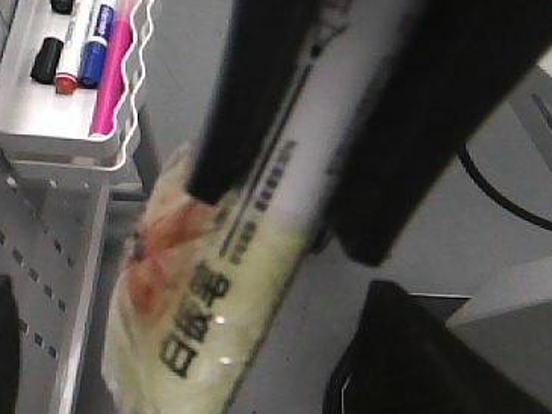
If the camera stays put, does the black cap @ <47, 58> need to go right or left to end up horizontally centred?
right
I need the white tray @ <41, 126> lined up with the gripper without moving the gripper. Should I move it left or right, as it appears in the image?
right
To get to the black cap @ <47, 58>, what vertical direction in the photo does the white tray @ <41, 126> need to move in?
up
